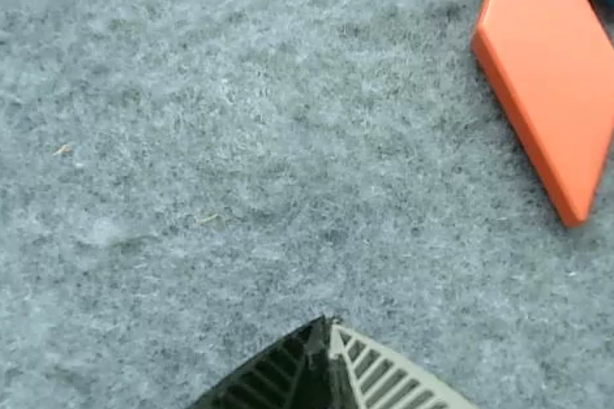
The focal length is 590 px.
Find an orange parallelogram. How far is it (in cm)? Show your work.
Pixel: (550, 68)
Edges: (500, 102), (612, 43)
Size in pixels = √((612 − 500)² + (102 − 43)²) = 127 px
Physical size ≈ 2.7 cm
Distance = focal length × physical size ÷ size in pixels = 590 × 2.7 ÷ 127 = 12.5 cm
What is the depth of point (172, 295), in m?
0.137
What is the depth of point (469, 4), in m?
0.139
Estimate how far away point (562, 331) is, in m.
0.130
